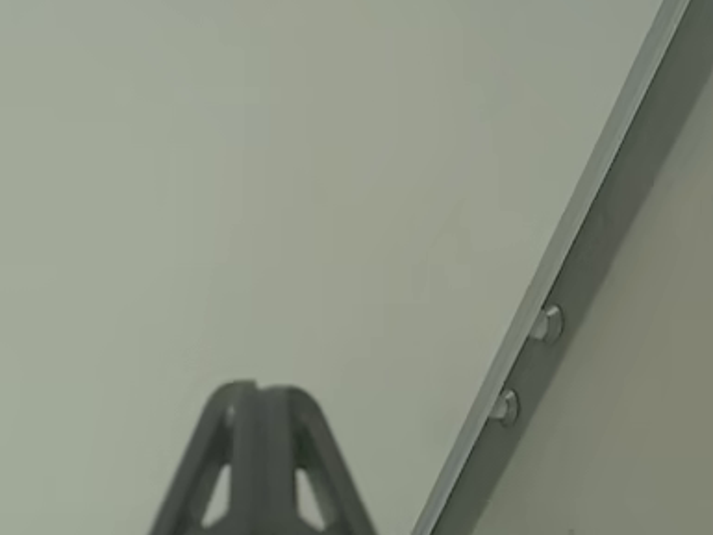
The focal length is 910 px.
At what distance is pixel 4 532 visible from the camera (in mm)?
797

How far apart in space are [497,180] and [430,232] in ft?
0.222

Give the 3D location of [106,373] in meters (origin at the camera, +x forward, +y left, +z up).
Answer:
(0.755, 0.214, -0.090)

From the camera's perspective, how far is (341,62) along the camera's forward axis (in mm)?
685

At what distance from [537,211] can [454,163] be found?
0.302 feet

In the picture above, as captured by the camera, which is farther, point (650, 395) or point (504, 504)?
point (504, 504)

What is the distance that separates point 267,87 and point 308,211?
110mm

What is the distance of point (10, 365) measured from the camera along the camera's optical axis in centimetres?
72.6

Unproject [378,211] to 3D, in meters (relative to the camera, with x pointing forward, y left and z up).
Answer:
(0.756, -0.018, 0.046)

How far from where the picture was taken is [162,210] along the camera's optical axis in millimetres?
701

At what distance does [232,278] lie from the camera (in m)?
0.749

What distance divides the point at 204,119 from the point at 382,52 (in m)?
0.141

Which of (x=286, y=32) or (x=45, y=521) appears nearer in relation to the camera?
(x=286, y=32)

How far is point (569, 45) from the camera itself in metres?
0.726

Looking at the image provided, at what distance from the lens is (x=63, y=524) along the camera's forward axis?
816 mm

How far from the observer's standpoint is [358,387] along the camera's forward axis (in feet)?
2.763

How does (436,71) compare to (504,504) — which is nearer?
(436,71)

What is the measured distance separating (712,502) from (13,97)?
0.589 meters

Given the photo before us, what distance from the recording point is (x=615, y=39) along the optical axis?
0.732 meters

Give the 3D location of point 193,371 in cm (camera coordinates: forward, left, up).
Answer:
(77.7, 14.1, -9.0)

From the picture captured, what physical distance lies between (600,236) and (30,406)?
53.8cm
